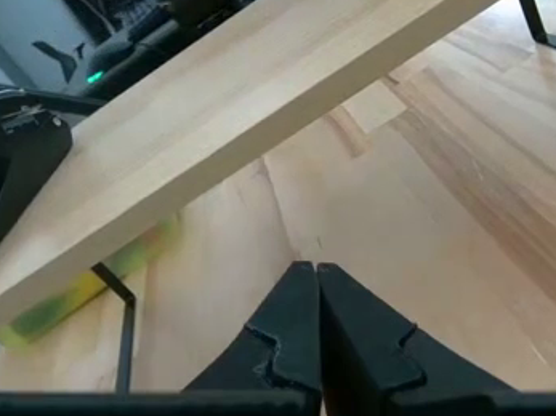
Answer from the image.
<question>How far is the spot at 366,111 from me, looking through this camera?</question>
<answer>It's about 474 mm away.</answer>
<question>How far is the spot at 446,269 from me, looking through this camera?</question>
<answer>It's about 289 mm away.</answer>
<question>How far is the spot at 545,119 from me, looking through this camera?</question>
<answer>It's about 336 mm away.</answer>
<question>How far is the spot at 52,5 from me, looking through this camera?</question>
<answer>It's about 3901 mm away.</answer>
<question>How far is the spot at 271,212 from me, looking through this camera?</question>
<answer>It's about 432 mm away.</answer>
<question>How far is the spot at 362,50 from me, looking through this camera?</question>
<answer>It's about 187 mm away.</answer>
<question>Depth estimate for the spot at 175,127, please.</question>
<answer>Approximately 241 mm.</answer>
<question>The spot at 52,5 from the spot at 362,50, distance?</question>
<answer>About 4367 mm apart.</answer>
